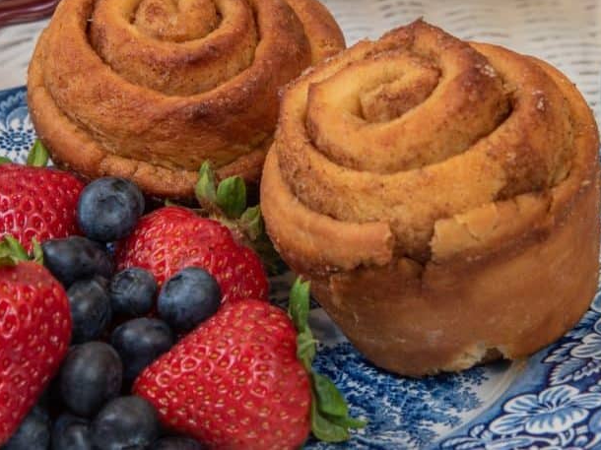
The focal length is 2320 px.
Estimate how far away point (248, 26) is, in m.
0.62
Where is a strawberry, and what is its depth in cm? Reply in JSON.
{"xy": [193, 248], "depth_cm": 58.1}
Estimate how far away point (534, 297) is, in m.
0.57
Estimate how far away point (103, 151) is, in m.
0.62
